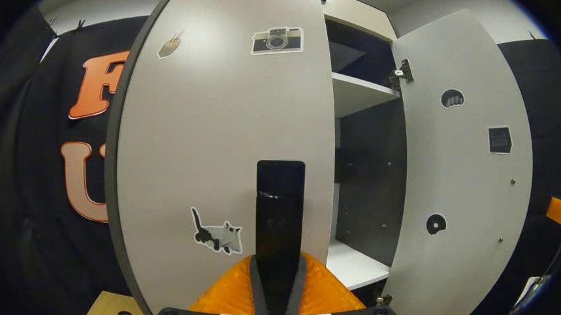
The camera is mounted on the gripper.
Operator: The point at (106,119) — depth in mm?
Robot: It's 146 millimeters away.
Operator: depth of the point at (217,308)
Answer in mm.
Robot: The camera is 55 millimeters from the point at (217,308).
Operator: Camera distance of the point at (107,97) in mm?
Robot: I'd say 147 millimeters.
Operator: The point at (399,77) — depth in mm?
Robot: I'd estimate 121 millimeters.
